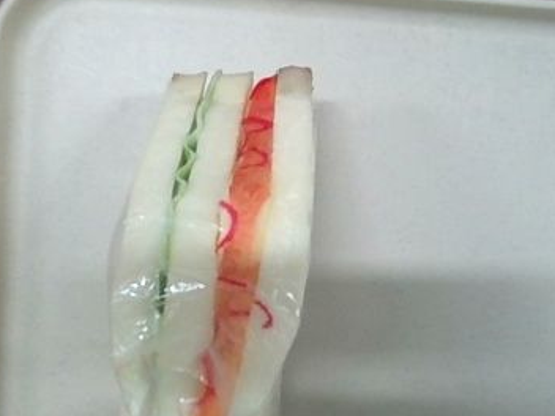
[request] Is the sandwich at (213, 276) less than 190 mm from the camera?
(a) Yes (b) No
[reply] a
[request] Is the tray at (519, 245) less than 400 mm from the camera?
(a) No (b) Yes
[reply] b
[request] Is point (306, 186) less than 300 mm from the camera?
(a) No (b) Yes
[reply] b
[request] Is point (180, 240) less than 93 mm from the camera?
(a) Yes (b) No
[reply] b
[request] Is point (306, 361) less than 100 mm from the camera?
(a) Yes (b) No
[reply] b
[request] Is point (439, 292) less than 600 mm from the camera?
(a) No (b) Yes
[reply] b
